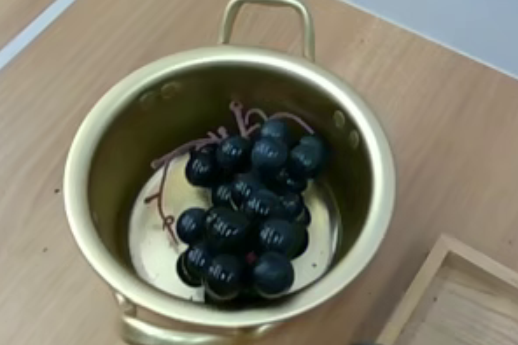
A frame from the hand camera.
> Hey, quick question: would the golden pot at pixel (174, 98) be narrow enough for the gripper if the fingers open to 7 centimeters?
No
> For the golden pot at pixel (174, 98) to end up horizontally centred in the image, which way sideways does it need to move?
Right
